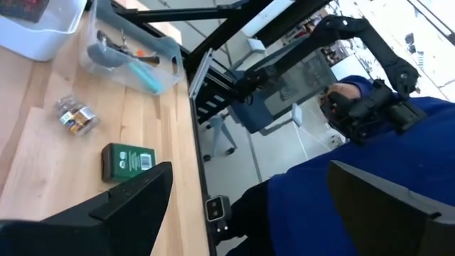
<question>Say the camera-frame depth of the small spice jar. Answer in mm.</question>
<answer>about 358 millimeters</answer>
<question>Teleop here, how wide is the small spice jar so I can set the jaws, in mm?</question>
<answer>about 44 millimeters</answer>
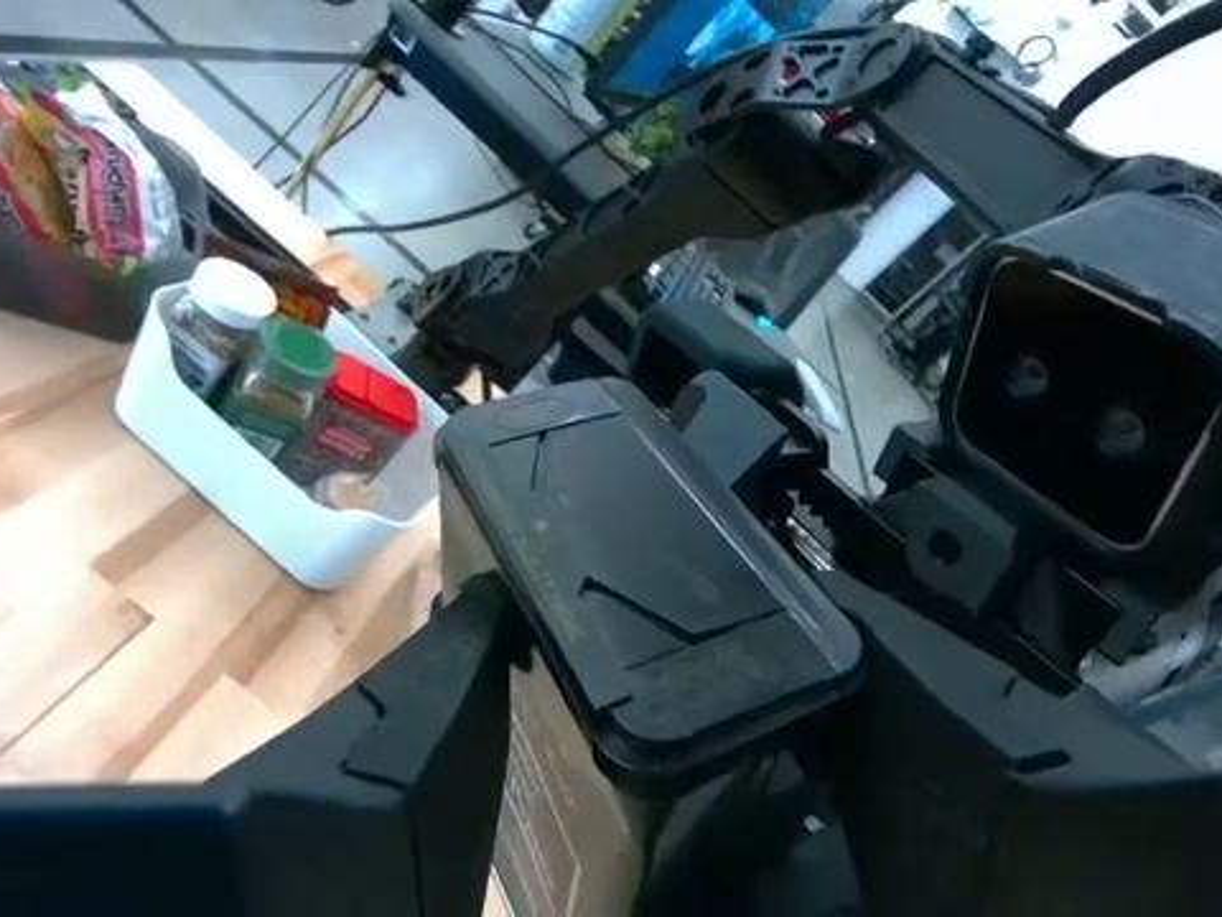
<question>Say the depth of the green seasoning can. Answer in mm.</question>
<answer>about 449 millimeters</answer>
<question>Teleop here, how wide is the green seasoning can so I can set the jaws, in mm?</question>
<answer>about 42 millimeters</answer>
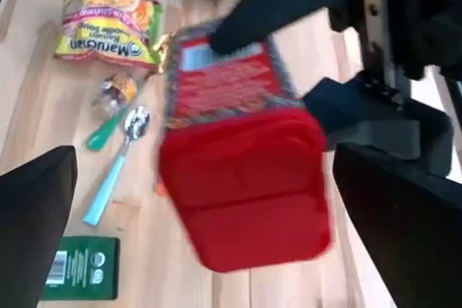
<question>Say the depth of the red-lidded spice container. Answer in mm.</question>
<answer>about 98 millimeters</answer>
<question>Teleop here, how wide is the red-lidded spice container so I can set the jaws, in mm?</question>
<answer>about 45 millimeters</answer>
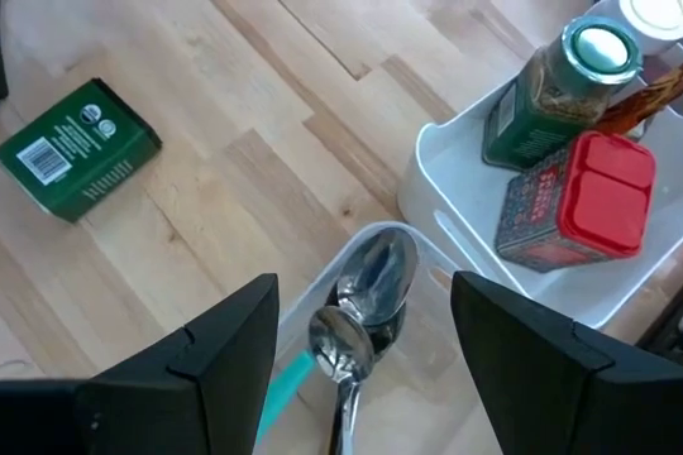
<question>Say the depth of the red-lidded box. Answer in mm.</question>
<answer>about 214 millimeters</answer>
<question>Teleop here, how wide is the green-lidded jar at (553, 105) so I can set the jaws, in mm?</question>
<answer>about 52 millimeters</answer>
